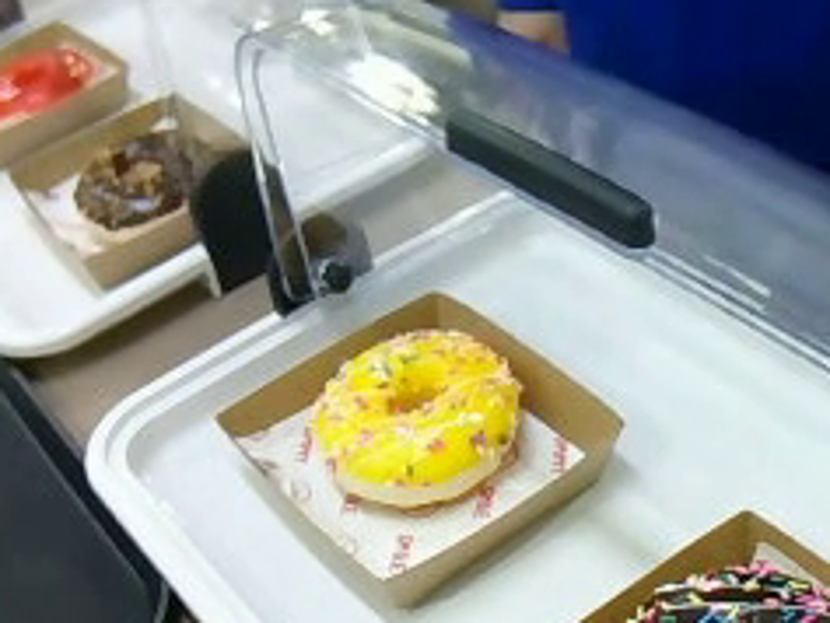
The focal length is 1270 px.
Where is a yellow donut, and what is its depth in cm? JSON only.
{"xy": [418, 418], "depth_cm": 54.4}
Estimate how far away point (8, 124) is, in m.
0.812
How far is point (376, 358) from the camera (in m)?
0.573
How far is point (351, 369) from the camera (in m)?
0.575
